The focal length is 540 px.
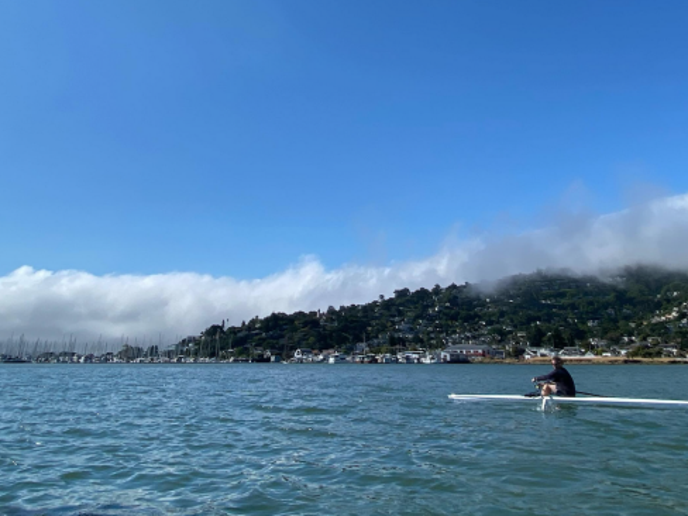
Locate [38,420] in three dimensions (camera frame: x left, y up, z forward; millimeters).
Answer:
(12240, -6615, 22988)

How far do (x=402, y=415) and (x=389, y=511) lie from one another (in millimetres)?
14137

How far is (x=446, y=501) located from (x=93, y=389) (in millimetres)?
41485

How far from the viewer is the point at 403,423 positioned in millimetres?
20214

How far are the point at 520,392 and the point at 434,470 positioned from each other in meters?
27.7

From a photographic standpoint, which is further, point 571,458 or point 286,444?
point 286,444

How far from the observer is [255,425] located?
67.9 feet

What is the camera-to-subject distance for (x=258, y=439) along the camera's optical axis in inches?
680

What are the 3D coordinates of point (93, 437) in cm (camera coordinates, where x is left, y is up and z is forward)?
(796, -579, 1811)

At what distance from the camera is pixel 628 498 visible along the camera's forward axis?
30.9 ft

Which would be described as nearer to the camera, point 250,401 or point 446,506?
point 446,506

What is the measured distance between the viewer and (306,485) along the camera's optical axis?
1118cm

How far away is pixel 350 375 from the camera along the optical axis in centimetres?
7783

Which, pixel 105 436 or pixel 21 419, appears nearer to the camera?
pixel 105 436

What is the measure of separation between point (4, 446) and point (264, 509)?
11.2m

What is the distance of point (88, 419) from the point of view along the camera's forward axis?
23.3 metres

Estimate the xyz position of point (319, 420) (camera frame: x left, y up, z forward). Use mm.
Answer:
(938, -6491, 21653)

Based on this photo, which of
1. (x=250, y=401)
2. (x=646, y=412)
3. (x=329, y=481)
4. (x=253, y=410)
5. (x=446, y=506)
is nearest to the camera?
(x=446, y=506)

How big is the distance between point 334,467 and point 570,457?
585 centimetres

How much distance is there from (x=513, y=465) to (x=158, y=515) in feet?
25.0

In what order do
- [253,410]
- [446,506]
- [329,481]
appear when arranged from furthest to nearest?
[253,410] > [329,481] > [446,506]

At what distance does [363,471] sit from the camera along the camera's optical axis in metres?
12.3

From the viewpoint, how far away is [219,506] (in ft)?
32.4
